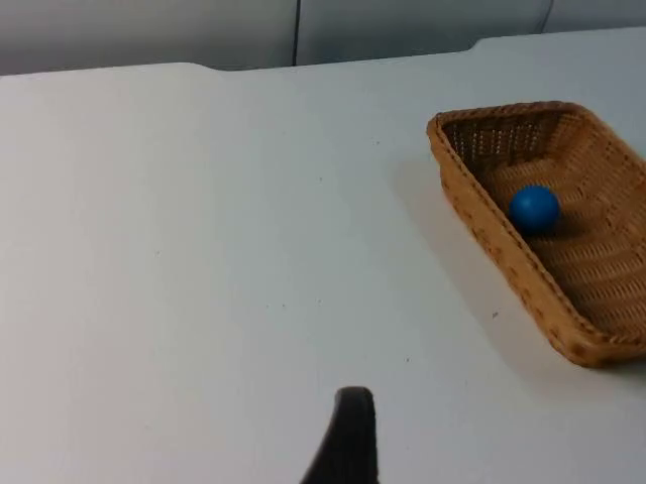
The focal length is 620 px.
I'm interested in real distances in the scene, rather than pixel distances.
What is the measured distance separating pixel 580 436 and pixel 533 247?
0.608 ft

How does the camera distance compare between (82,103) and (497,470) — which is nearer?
(497,470)

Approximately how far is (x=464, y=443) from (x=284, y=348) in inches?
5.87

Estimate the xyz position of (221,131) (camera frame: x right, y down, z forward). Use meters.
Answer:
(-0.113, -0.131, 0.668)

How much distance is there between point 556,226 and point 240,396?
0.353 metres

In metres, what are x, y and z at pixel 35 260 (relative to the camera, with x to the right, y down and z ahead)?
(-0.237, 0.006, 0.509)

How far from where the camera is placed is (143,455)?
0.406 meters

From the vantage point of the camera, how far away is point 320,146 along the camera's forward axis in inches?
26.41

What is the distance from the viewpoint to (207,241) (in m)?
0.549

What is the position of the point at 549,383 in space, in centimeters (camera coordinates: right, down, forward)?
(17.4, 10.2, 48.8)

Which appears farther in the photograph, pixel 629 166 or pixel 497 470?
pixel 629 166

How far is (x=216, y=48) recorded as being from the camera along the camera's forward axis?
2.581 feet

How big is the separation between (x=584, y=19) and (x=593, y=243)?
1.835 ft

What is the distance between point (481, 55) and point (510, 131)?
271mm

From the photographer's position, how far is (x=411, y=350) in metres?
0.493

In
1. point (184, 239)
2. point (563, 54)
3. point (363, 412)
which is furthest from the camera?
point (563, 54)

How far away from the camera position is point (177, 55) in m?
0.782

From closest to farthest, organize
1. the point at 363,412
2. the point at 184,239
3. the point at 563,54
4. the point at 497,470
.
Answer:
the point at 363,412 < the point at 497,470 < the point at 184,239 < the point at 563,54

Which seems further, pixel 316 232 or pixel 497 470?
pixel 316 232

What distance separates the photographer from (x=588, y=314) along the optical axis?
1.745ft

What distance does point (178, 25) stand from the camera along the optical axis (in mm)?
756

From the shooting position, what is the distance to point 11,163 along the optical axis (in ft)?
1.927

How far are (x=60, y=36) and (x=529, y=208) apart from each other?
1.849ft
